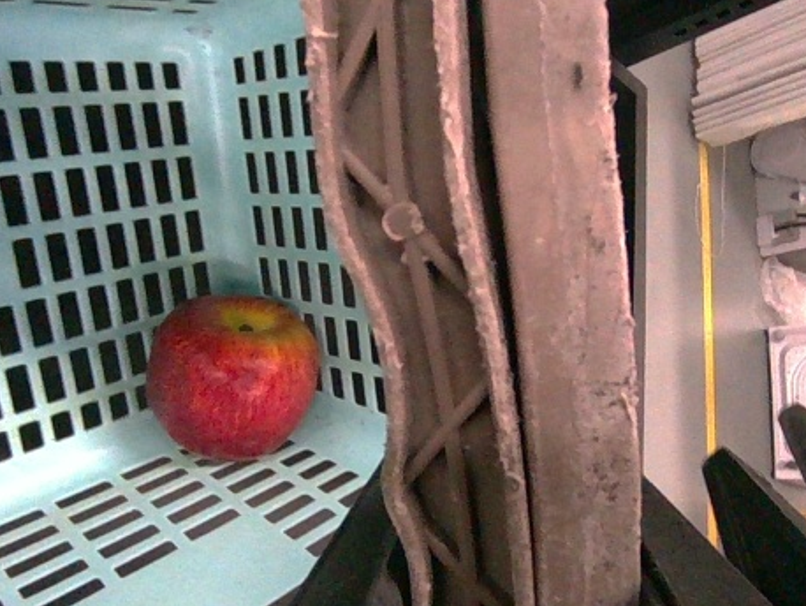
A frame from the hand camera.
Planning a pinch grasp on the red speckled apple at (233, 358): how wide is it in centimeters?
Answer:
7.2
